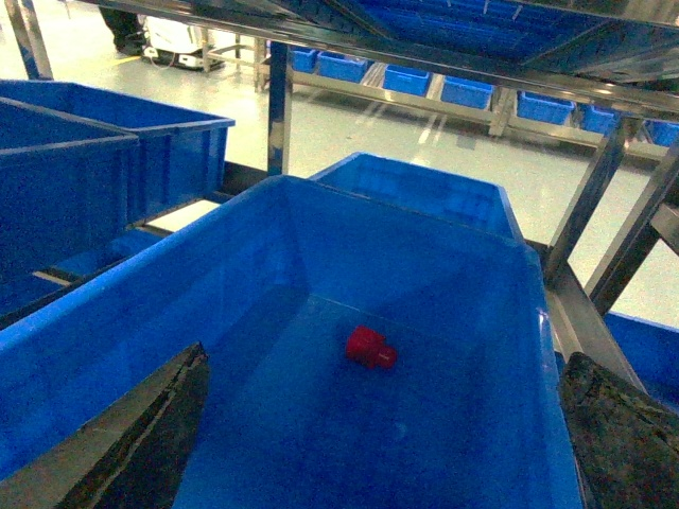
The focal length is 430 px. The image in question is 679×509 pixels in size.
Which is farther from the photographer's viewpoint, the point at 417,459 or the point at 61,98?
the point at 61,98

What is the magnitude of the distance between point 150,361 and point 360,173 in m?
0.667

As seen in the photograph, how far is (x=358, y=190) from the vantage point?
95.7cm

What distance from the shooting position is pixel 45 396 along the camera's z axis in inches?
10.49

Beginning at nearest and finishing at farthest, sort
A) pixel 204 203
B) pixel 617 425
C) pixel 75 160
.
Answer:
1. pixel 617 425
2. pixel 75 160
3. pixel 204 203

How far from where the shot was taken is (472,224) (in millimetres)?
949

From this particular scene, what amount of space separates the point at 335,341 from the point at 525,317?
23.6cm

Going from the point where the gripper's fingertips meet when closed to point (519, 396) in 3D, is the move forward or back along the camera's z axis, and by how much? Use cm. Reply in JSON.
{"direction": "forward", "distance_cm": 23.7}

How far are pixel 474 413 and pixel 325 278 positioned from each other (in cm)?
25.9

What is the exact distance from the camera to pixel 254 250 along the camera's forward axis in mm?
518

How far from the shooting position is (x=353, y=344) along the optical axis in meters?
0.504

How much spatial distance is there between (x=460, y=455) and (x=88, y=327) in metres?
0.351

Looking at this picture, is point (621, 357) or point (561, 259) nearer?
point (621, 357)

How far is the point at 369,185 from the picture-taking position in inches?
37.71

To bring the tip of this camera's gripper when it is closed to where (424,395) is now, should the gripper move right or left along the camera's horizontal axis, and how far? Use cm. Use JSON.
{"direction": "right", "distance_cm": 8.2}

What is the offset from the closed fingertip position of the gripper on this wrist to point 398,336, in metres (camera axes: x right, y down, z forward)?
(0.061, 0.073, 0.462)

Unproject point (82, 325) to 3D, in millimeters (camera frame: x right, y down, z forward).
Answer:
(-174, 40, 280)

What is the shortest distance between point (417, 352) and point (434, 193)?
19.56 inches

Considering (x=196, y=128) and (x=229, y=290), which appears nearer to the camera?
(x=229, y=290)

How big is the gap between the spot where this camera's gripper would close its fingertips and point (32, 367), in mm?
249

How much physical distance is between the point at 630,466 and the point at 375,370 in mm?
438

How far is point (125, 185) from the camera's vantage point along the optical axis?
27.68 inches

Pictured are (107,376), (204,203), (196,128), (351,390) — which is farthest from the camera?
(204,203)

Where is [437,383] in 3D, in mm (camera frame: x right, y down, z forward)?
(110, 142, 505)

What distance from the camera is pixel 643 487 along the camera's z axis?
0.075m

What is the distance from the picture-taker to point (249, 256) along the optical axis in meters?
0.512

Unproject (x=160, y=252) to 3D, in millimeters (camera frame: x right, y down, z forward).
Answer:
(-149, -9, 342)
